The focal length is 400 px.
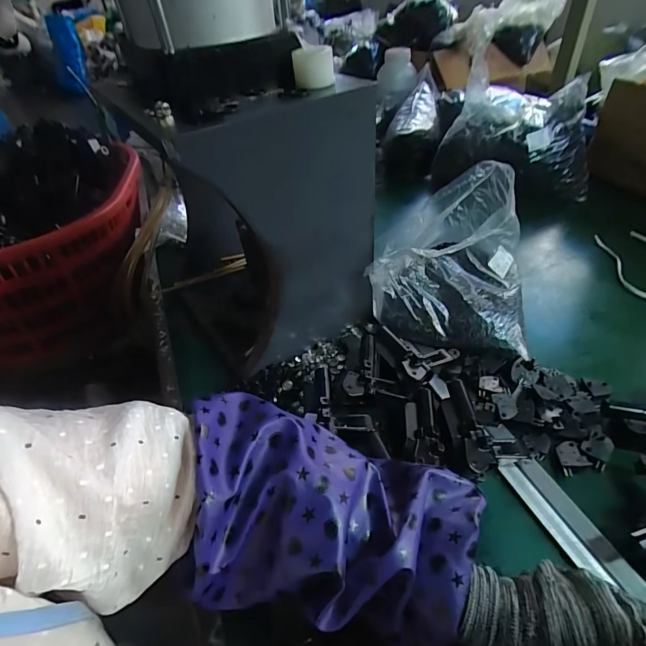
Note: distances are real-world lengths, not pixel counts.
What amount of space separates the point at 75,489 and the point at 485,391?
37.4cm

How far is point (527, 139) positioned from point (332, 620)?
2.598ft

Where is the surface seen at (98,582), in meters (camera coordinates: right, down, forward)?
(-0.108, 0.125, 0.191)

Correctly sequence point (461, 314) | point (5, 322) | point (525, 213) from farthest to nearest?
point (525, 213) → point (5, 322) → point (461, 314)

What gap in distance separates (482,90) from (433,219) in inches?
19.04

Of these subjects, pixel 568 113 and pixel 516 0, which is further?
pixel 516 0

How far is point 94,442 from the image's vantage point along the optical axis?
8.26 inches

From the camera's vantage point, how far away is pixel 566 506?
34.5 centimetres

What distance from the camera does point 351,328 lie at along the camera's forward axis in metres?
0.533

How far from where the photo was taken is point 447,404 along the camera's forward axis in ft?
1.287

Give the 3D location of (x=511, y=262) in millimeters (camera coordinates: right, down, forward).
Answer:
(248, -80, 521)

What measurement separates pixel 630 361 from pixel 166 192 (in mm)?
655

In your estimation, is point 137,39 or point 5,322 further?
point 5,322

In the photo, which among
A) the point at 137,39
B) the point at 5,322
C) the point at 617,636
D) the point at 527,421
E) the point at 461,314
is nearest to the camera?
the point at 617,636

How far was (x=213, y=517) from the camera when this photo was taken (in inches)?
8.53

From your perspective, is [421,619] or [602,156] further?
[602,156]

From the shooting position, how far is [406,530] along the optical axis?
0.761 ft

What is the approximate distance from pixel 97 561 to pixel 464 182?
447 mm

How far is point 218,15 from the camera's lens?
324 millimetres

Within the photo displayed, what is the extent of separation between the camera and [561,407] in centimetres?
41.4

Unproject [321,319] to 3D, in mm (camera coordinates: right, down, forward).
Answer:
(-1, -5, 513)

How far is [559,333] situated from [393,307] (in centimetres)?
23.6

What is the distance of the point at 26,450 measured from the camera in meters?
0.183
